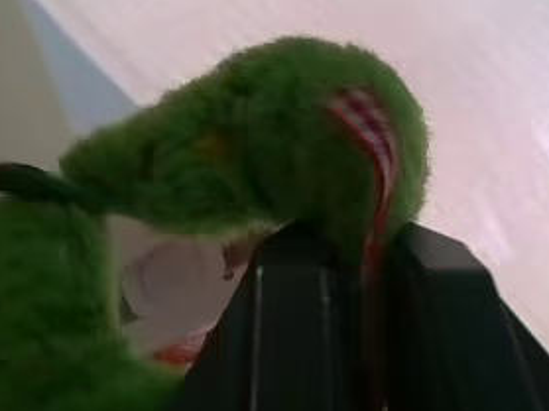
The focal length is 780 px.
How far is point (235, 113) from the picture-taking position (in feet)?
0.328

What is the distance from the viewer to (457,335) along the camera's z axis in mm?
71

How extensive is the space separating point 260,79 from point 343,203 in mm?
20

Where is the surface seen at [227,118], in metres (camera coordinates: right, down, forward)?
(-0.006, -0.011, 0.101)

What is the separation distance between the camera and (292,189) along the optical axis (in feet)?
0.318

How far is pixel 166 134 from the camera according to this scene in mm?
103

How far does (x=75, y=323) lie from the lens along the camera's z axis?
97 millimetres

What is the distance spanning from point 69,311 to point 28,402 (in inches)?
0.47

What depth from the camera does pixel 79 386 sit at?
9.2 centimetres

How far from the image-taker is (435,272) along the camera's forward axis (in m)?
0.078

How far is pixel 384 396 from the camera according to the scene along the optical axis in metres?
0.082

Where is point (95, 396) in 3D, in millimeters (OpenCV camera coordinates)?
(-21, 22, 92)

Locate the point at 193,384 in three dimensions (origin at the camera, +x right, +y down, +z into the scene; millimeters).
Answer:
(-8, 17, 73)

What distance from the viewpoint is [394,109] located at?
93 millimetres
